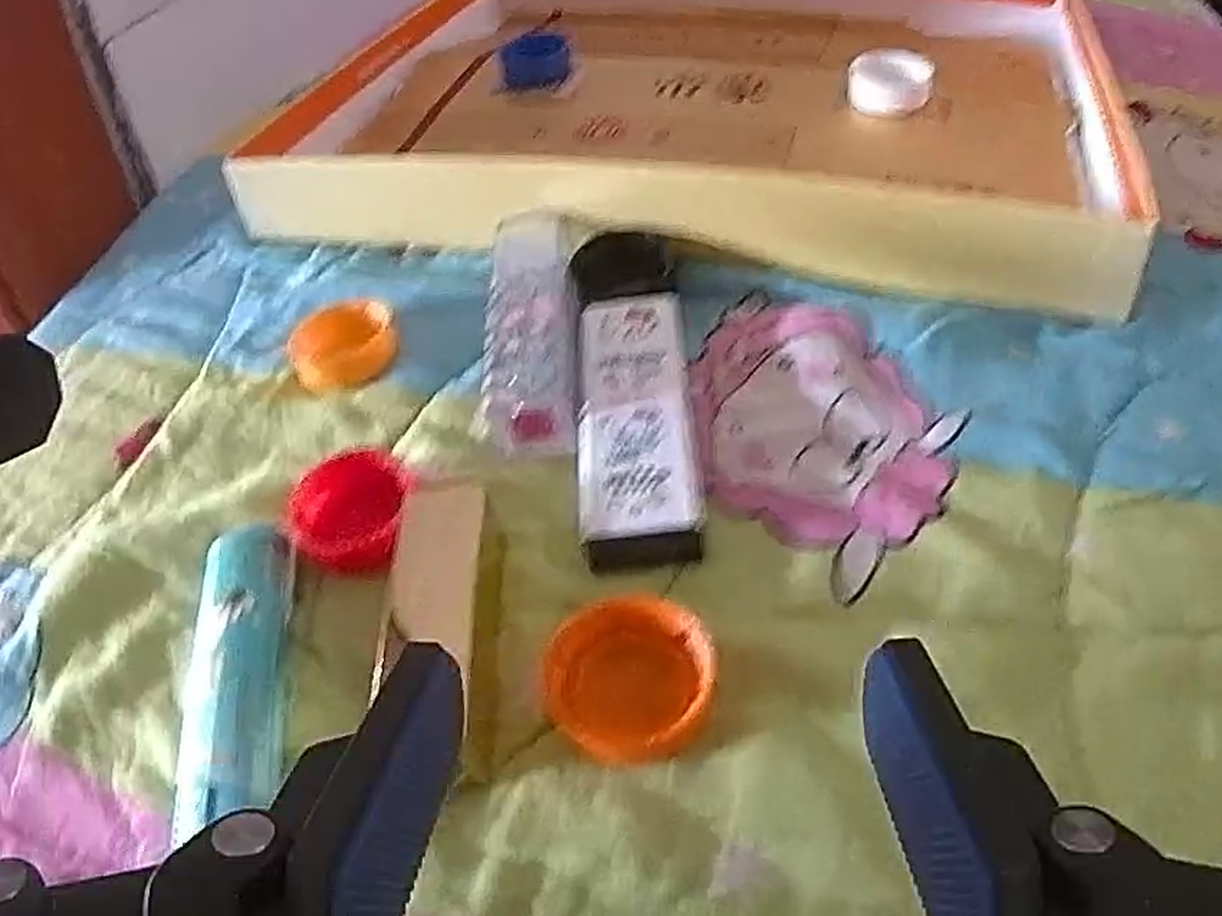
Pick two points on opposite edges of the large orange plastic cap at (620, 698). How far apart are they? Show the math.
True span ≈ 3.3 cm
Endpoints: (599, 764), (655, 596)
Apparent span = √((655 − 599)² + (764 − 596)²) = 177 px
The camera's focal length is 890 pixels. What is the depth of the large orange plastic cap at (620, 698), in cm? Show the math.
Distance from the camera = focal length × true span / apparent span = 890 × 3.3 / 177 = 16.6 cm
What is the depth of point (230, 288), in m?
0.28
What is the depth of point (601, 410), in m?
0.21
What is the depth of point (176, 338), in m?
0.26
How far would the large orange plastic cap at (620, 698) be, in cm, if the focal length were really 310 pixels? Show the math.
Distance from the camera = focal length × true span / apparent span = 310 × 3.3 / 177 = 5.8 cm
